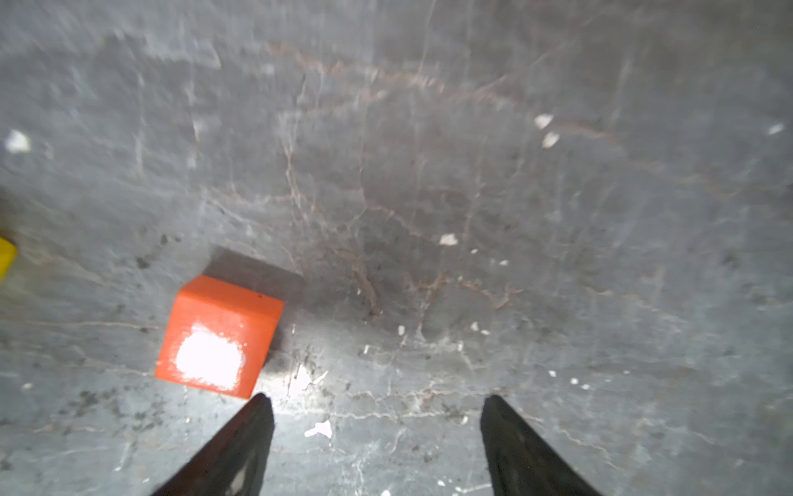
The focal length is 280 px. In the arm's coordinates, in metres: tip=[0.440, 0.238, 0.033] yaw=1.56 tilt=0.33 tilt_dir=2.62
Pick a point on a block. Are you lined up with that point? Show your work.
Block: at (219, 335)
Where the gripper would land: (376, 373)
Error right in the image ≈ -0.050 m
Error up in the image ≈ 0.027 m
Image right, in the arm's axes = (cos(yaw), sin(yaw)) = (cos(1.56), sin(1.56)) = (0.011, 1.000)
Image up, in the arm's axes = (-sin(yaw), cos(yaw)) = (-1.000, 0.011)
Move = error right · image right + error up · image up = -0.050 · (0.011, 1.000) + 0.027 · (-1.000, 0.011) = (-0.028, -0.050) m
Goal = tip + move = (0.440, 0.238) + (-0.028, -0.050) = (0.412, 0.188) m
Length of the move = √((-0.028)² + (-0.050)²) = 0.057 m
Lined up (within 0.02 m)? 0.057 ≥ 0.02, so no
